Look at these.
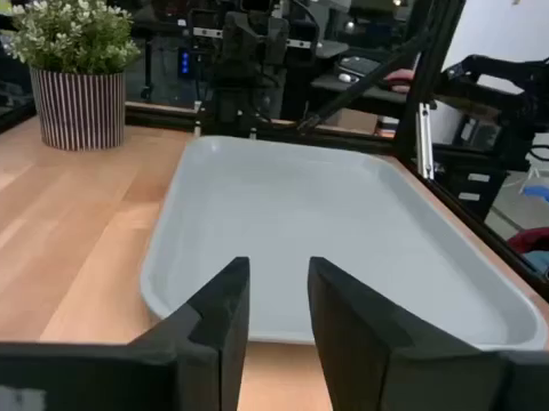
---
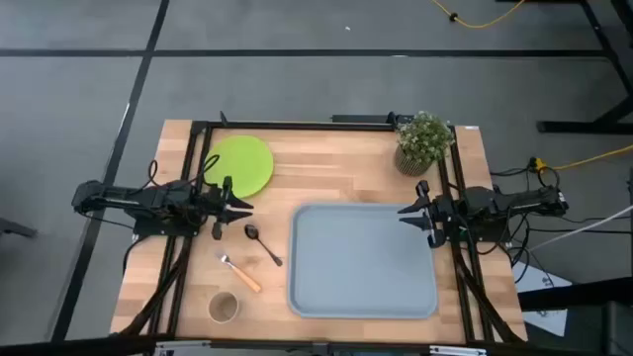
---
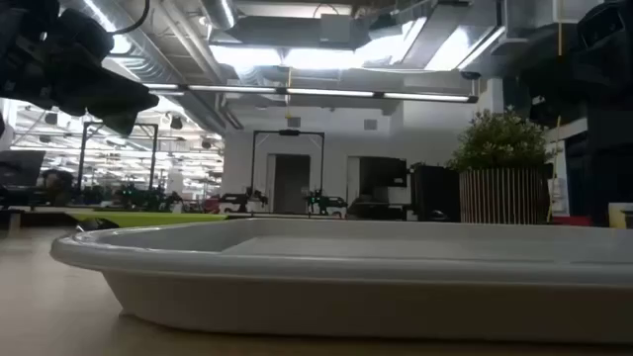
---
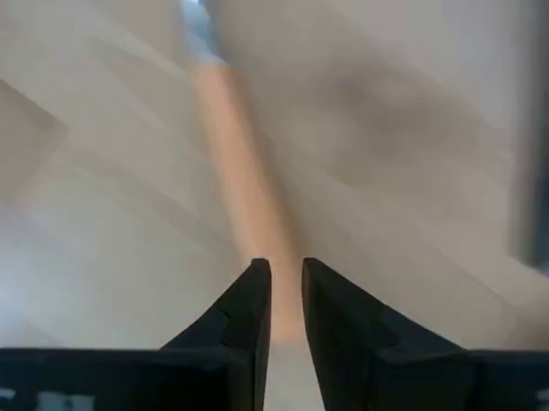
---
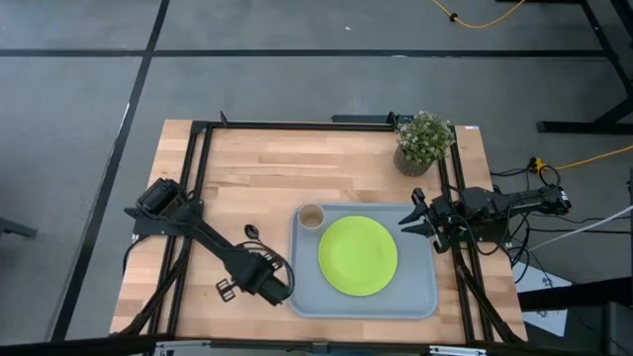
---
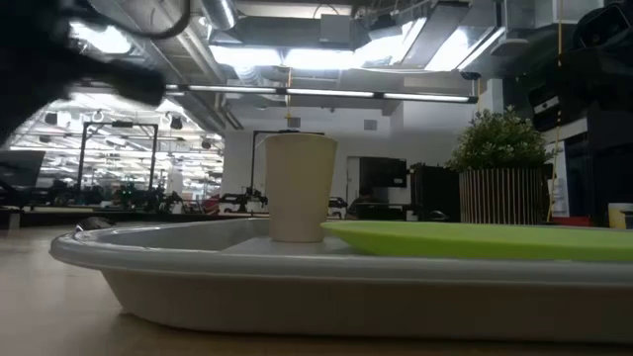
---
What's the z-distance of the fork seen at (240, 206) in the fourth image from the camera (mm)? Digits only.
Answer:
152
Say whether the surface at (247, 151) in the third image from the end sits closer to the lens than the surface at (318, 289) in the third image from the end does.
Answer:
no
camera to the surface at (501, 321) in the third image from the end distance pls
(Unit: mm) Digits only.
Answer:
153
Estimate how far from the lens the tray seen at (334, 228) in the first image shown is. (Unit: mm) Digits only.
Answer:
466
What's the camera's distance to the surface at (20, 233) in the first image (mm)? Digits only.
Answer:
345
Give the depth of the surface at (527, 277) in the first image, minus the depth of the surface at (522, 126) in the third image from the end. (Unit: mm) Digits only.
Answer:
310
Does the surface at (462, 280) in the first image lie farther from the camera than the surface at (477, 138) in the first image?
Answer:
no
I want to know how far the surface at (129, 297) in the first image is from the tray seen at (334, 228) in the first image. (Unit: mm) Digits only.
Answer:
261
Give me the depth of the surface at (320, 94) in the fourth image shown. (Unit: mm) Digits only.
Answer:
141
